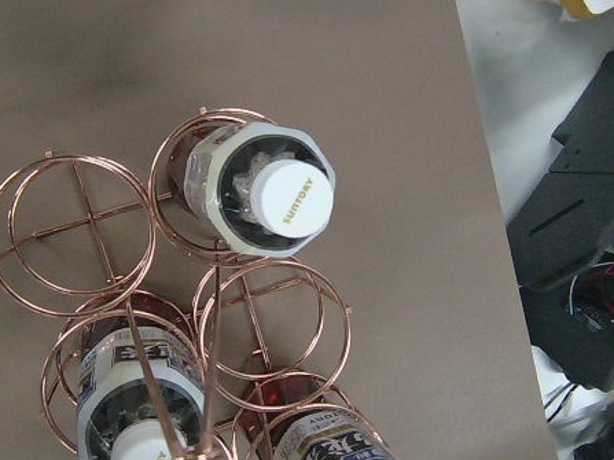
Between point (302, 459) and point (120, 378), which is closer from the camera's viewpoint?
point (120, 378)

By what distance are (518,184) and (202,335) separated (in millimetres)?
376

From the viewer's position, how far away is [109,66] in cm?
45.1

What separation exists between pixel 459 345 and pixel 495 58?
0.289 metres

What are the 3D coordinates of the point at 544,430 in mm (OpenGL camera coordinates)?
(201, -170, -556)

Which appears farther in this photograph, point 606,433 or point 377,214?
point 606,433

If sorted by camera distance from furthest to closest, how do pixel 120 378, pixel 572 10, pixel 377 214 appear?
pixel 572 10 > pixel 377 214 > pixel 120 378

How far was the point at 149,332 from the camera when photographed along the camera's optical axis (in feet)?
1.363

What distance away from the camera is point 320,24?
49.0cm

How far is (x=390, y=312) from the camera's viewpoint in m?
0.516

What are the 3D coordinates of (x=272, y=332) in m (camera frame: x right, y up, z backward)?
(-0.027, -0.079, -0.491)

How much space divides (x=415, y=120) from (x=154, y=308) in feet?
0.822

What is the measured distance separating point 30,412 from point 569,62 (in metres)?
0.589

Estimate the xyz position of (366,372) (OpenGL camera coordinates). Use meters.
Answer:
(0.047, -0.114, -0.512)

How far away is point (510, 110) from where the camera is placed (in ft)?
2.123

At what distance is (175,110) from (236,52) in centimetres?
6.4

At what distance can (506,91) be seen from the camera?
0.644 m

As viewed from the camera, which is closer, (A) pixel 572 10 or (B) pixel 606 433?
(A) pixel 572 10

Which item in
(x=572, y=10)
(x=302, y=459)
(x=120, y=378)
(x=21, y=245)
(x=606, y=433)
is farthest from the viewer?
(x=606, y=433)

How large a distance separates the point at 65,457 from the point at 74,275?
13.4 cm

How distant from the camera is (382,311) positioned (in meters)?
0.514

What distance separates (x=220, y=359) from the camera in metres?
0.481

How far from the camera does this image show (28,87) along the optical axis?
0.438 m
